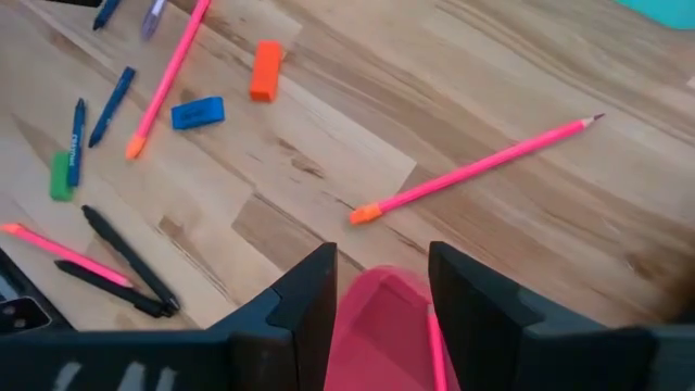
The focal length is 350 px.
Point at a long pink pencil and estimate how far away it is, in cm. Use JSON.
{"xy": [367, 212], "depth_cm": 26.4}
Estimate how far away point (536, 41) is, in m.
0.246
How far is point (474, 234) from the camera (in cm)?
25.0
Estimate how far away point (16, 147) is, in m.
0.376
